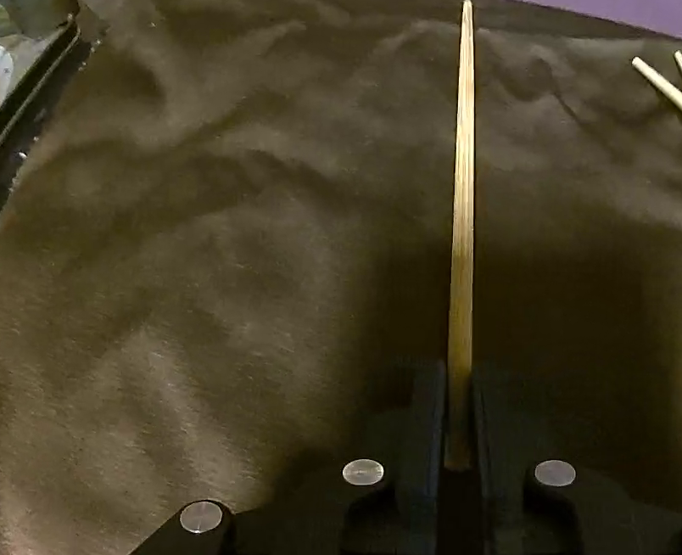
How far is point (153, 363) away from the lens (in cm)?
13.7

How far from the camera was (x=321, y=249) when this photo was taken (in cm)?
15.5

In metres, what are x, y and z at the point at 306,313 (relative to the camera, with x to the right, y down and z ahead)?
(-0.010, 0.010, 0.144)

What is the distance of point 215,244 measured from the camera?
158mm

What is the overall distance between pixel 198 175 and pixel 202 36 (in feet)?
0.26

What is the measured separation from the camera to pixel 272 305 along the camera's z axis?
0.15 m

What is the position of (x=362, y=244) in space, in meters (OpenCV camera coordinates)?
(0.006, -0.010, 0.155)

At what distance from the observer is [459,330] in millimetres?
135

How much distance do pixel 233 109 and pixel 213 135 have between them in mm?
14

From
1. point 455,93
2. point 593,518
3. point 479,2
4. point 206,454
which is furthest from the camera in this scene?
point 479,2

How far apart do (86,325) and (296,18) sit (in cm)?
16.0

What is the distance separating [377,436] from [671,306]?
0.338 ft

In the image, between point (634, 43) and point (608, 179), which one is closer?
point (608, 179)

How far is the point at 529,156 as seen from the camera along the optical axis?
6.74 inches

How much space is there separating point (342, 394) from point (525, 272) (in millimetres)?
64

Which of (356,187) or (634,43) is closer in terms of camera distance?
(356,187)

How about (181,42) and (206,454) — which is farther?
(181,42)

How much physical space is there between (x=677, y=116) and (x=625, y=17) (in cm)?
8.2

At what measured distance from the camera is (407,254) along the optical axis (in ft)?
0.50

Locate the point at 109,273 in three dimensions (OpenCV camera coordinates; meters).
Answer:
(-0.074, 0.000, 0.153)

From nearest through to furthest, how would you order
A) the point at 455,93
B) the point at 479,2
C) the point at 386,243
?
the point at 386,243 < the point at 455,93 < the point at 479,2

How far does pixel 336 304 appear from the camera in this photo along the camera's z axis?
0.14m

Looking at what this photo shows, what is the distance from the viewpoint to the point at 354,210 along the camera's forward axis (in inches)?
6.39
